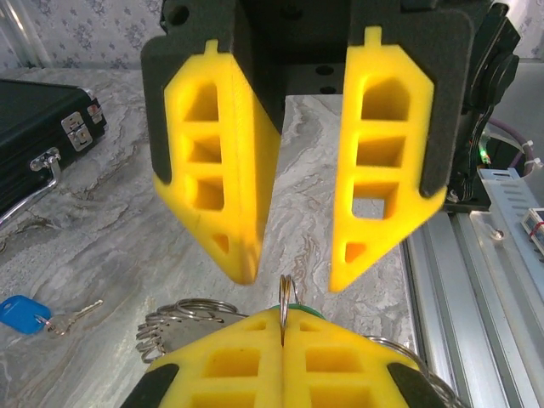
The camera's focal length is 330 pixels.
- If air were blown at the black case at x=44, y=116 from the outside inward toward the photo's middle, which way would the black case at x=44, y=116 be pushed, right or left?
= right
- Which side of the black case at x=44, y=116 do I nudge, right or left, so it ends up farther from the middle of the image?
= right
